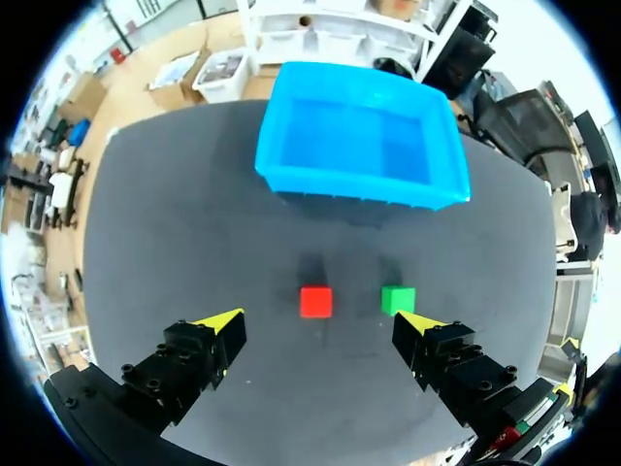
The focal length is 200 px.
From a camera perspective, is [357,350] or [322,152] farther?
[322,152]

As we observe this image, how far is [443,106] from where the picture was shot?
0.649ft

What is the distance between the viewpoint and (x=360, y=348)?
0.22 metres

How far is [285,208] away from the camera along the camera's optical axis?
235mm

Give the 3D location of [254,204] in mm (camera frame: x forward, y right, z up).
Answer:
(233, -77, 40)

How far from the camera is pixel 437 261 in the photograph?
0.24 m

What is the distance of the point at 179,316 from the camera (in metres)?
0.21

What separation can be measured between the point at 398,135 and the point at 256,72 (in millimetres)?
1395

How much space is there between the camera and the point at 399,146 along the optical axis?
0.26 meters

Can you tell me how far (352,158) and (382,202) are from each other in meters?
0.07

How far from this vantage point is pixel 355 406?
0.698 ft

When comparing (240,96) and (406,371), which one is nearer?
(406,371)

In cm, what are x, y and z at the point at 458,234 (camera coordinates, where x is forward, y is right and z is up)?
(25.0, 20.4, 0.5)

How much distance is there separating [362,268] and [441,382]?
0.19 metres

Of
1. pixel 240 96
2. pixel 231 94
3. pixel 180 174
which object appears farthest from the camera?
pixel 240 96

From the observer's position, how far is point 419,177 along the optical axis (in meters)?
0.25

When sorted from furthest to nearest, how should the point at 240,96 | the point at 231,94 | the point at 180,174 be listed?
1. the point at 240,96
2. the point at 231,94
3. the point at 180,174

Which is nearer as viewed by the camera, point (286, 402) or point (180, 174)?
point (286, 402)

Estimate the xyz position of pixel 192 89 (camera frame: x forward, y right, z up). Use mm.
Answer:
(874, -822, 959)

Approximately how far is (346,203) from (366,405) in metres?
0.28

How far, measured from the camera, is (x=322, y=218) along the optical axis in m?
0.24

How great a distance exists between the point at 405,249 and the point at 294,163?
175 millimetres

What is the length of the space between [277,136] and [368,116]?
5.76 inches
